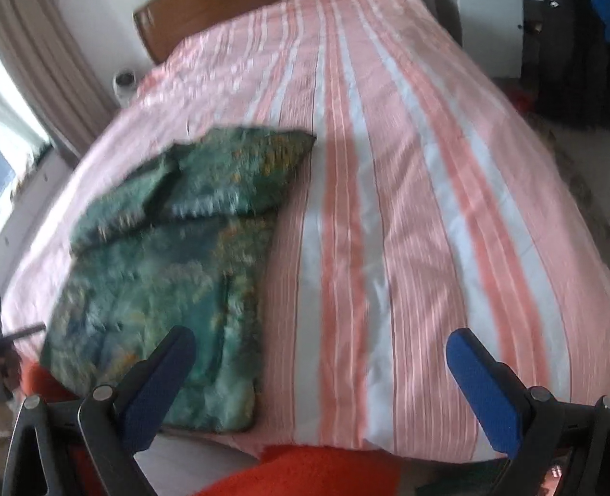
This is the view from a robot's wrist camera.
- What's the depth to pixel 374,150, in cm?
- Approx. 45.0 cm
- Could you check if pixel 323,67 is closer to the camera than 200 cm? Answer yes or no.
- Yes
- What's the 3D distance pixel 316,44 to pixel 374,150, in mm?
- Approx. 758 mm
